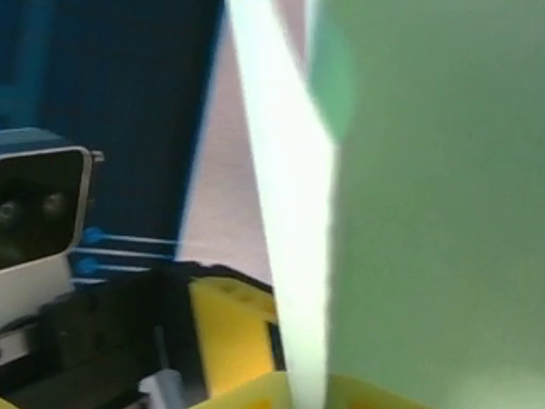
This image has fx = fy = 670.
i need the depth for the surface at (58,321)
Report lengths in meters. Just the number. 0.244
i need the depth for the surface at (14,348)
Report lengths in meters. Just the number. 0.239
i need the depth for the surface at (202,162)
Report lengths in meters. Just the number. 0.703
